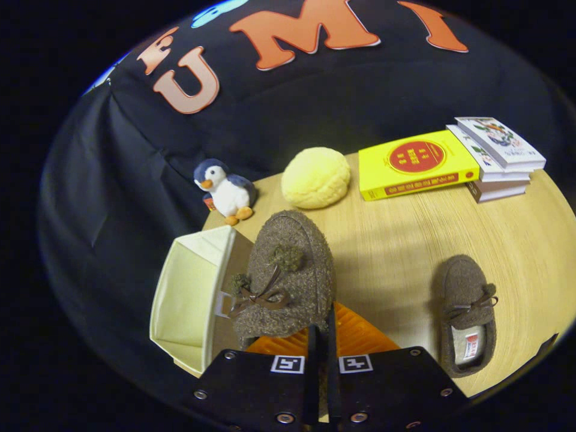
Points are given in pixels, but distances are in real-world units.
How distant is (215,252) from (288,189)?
0.22 meters

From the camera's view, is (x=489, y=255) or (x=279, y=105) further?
(x=279, y=105)

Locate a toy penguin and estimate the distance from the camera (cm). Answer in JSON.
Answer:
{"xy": [225, 191], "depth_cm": 54.0}

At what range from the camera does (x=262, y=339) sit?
0.09 meters

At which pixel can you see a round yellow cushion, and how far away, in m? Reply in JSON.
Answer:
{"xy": [315, 177], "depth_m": 0.389}

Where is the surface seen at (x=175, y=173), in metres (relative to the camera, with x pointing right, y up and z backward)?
(-0.555, 0.238, -0.824)

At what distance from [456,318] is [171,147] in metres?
1.11

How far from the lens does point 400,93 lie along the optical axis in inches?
14.94

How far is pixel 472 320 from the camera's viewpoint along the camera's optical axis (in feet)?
0.39

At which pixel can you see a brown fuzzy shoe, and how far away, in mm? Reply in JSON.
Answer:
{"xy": [287, 276], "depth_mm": 131}

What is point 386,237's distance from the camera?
32.7cm

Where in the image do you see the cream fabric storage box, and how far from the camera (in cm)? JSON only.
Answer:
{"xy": [188, 300], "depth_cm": 35.0}

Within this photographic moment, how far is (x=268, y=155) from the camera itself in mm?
721

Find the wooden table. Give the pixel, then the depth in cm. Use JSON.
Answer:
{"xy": [401, 240], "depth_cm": 30.7}

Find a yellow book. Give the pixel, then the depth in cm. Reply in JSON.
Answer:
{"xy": [413, 165], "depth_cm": 33.5}

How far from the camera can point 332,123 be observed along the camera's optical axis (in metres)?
0.54

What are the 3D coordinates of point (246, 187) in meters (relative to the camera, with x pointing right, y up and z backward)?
(-0.124, 0.095, -0.564)

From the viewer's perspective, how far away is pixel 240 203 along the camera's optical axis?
1.841ft

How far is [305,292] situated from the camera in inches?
4.65

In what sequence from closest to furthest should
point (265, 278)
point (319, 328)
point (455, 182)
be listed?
point (319, 328) → point (265, 278) → point (455, 182)

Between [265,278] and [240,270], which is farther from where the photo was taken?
[240,270]

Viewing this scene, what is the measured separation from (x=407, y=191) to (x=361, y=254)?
0.18 m

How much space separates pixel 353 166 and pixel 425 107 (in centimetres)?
31.9
